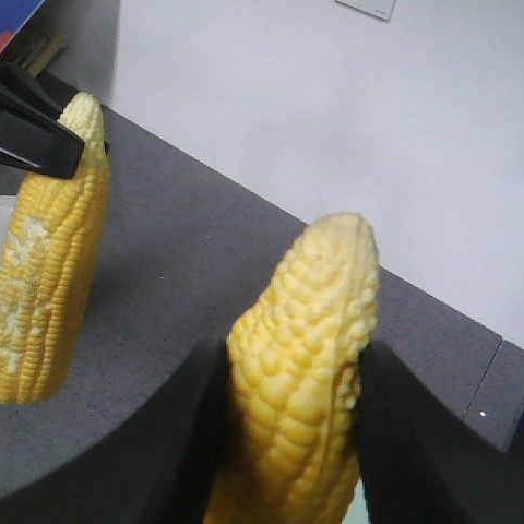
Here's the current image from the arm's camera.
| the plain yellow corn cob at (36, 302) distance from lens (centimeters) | 29.5 |
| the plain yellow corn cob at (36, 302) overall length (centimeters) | 17.7 |
